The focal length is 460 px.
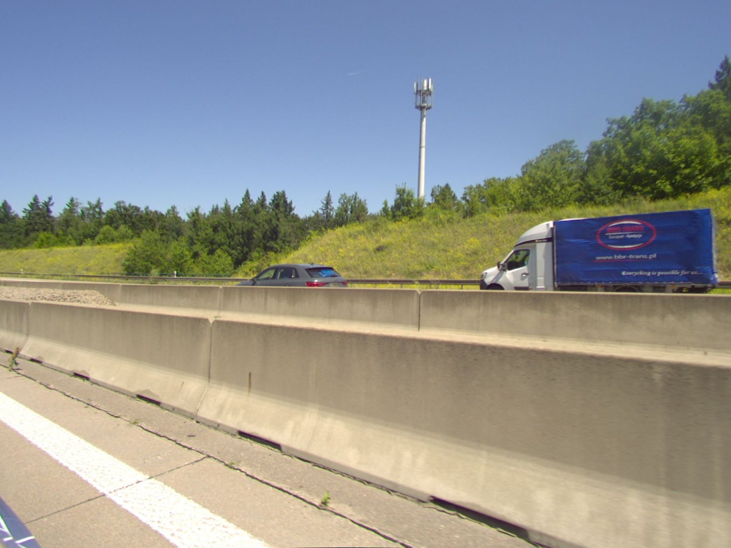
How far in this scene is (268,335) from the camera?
1002 cm

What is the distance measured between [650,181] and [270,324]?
2938 centimetres

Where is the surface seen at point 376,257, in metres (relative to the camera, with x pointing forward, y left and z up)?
(36.51, -0.83, 1.26)

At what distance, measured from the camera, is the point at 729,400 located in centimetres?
210

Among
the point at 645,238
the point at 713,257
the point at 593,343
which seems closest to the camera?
the point at 593,343

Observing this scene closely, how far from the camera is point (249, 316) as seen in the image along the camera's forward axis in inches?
422

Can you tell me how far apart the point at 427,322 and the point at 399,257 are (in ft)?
91.5

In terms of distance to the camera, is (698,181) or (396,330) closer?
(396,330)

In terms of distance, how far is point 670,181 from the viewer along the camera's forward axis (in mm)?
29299

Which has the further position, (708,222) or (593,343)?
(708,222)

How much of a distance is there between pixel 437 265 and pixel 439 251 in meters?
2.13

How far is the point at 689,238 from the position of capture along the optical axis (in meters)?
13.6

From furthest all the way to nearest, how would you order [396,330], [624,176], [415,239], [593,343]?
[415,239]
[624,176]
[396,330]
[593,343]

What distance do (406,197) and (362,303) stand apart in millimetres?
35767

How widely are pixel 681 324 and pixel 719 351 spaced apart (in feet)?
1.47

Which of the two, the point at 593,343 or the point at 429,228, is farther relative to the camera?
the point at 429,228

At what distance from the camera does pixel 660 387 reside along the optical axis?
2.26 metres

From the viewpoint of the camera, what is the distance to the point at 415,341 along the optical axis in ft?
25.3

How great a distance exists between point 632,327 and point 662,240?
997 centimetres

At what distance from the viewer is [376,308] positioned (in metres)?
8.37

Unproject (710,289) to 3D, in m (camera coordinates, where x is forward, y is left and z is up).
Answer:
(13.50, -9.95, -0.43)

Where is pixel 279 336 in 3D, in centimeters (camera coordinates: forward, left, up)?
(981, 186, -132)

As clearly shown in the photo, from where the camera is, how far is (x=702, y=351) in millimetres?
5417
